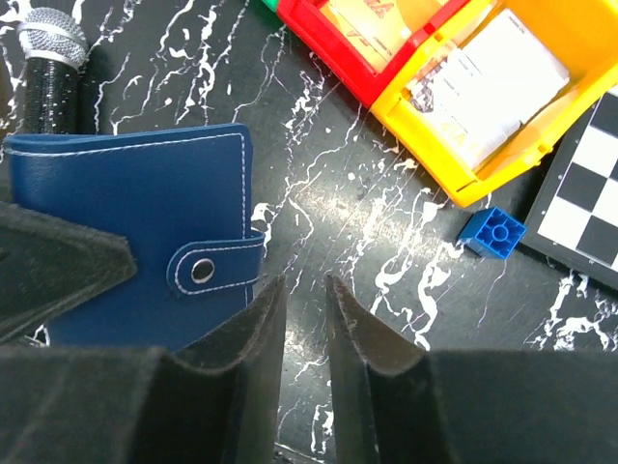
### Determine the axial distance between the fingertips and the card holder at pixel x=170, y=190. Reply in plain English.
Moving straight along its axis, the tool tip reaches the level of the card holder after 0.4 inches.

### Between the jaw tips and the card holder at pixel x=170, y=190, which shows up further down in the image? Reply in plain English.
In the image, the jaw tips appear further down.

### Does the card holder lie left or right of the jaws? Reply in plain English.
Relative to my fingers, the card holder is on my left.

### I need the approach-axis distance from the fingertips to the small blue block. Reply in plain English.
For the fingertips to be even with the small blue block, the arm must advance 4.8 inches.

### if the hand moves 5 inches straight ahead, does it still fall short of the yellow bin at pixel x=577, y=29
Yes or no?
Yes.

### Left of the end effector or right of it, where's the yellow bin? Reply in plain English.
To bring the tool in line with the yellow bin, nudge it right.

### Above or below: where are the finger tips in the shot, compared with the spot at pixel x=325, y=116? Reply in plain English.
The finger tips appear below the spot at pixel x=325, y=116 in the shot.

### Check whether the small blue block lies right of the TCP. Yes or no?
Yes.

